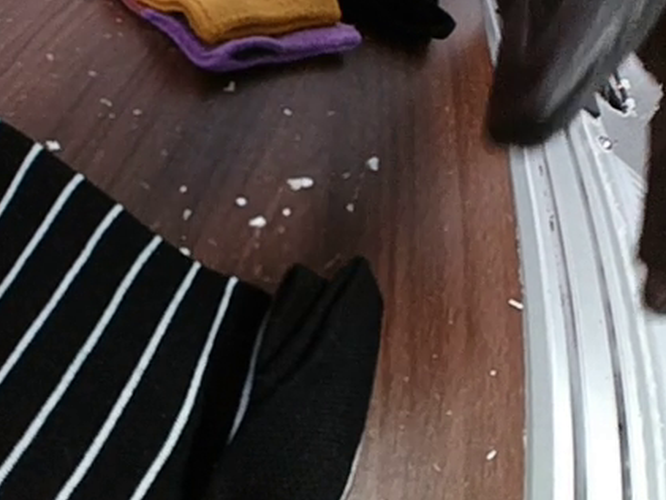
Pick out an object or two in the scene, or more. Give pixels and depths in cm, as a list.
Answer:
- desk (426,212): 17.8 cm

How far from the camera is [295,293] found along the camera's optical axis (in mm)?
117

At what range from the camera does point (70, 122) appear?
0.126m

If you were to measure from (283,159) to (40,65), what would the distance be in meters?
0.078

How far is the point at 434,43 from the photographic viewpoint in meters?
0.260

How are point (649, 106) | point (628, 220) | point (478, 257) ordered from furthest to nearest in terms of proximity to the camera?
point (649, 106), point (628, 220), point (478, 257)

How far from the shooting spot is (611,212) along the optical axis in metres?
0.258

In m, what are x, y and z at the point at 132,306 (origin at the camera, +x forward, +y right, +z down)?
(0.105, -0.042, 0.011)

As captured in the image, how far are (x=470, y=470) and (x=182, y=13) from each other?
0.534 ft

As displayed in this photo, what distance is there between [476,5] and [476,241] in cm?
23.3

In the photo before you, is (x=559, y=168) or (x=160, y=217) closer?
(x=160, y=217)

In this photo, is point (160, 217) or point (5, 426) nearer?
point (5, 426)

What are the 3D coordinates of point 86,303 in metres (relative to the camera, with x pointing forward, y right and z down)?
(0.099, -0.050, 0.010)

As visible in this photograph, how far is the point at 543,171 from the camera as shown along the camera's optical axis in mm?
242

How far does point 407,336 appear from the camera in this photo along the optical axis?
14.5 centimetres

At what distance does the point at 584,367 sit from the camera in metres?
0.180

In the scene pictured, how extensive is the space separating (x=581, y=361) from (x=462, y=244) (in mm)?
64

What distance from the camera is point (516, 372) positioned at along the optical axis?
16.0 cm
